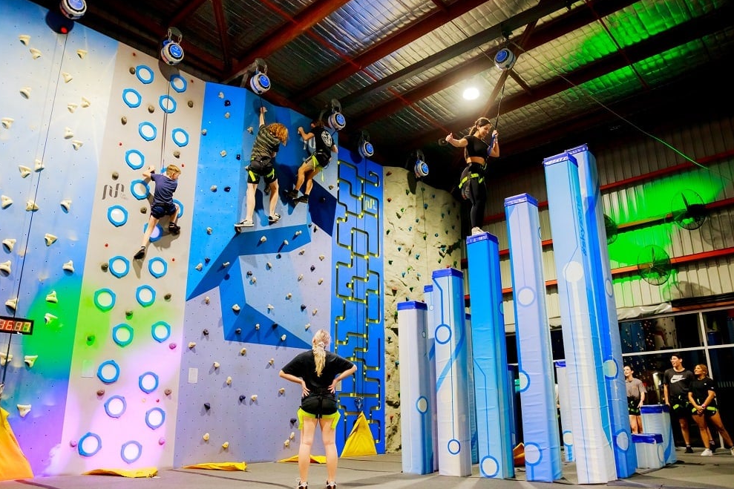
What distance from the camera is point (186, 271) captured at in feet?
24.4

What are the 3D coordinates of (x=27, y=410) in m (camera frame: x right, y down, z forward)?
(-3.70, 1.81, 5.72)

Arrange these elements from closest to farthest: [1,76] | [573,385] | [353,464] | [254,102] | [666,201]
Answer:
[573,385], [1,76], [353,464], [254,102], [666,201]

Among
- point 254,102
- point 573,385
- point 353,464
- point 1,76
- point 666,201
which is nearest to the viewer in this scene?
point 573,385

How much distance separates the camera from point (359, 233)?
10267 mm

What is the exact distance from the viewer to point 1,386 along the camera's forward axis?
557cm

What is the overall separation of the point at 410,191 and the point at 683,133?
556cm

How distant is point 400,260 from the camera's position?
36.2ft

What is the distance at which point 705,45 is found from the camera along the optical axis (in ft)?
30.0

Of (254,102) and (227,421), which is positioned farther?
(254,102)

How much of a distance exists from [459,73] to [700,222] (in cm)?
517

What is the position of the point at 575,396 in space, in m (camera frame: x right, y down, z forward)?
(2.03, 1.48, 5.13)

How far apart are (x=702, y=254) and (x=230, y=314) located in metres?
8.52

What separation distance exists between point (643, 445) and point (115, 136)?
7.71 metres

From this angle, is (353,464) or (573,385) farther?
(353,464)

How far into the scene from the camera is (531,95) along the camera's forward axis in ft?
33.8

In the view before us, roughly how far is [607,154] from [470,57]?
4.17 meters

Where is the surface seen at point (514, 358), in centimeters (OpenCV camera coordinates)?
(345, 267, 1232)

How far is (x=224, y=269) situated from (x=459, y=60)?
557cm

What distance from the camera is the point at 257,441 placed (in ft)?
25.1

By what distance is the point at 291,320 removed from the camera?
855cm

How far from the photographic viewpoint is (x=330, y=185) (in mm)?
9769
